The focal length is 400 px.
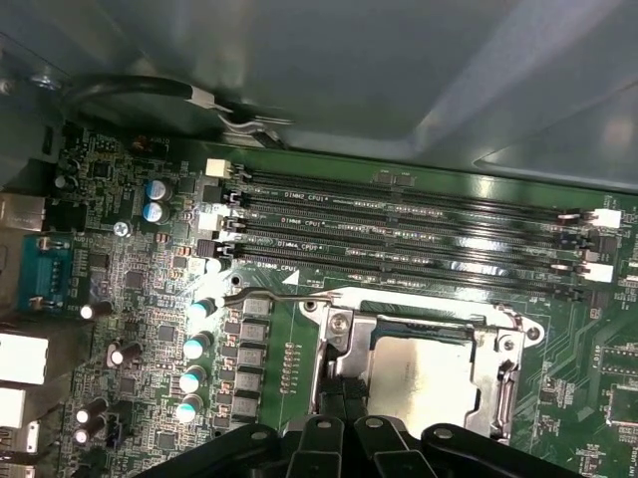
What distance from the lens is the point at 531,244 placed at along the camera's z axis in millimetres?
163

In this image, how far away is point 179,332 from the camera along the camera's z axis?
168 mm

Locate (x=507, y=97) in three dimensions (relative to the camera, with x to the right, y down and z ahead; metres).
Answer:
(0.043, -0.034, 0.089)

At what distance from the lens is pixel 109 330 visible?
0.168 m

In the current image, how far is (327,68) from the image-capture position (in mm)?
95

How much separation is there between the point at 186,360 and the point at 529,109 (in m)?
0.154

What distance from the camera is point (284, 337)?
0.549 feet

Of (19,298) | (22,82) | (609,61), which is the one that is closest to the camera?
(609,61)

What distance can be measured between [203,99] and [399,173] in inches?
3.27

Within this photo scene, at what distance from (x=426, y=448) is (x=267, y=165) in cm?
11.8

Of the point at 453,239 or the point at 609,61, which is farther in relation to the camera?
the point at 453,239

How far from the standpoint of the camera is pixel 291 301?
6.57 inches

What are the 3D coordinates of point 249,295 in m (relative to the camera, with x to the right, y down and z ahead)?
(-0.029, 0.021, 0.165)

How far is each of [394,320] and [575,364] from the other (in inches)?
3.23

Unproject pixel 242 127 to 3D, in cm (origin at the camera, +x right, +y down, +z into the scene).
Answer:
(-2.8, -4.3, 14.7)

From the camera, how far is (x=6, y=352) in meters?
0.138

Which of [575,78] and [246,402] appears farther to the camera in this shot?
[246,402]

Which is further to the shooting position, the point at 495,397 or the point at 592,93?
the point at 495,397

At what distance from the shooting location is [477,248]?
0.164 m

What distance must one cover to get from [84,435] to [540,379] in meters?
0.191

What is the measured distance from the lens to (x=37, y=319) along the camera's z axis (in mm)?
154

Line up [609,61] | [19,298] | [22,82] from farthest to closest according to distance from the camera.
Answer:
[19,298] → [22,82] → [609,61]

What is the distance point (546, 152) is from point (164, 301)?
0.513 feet
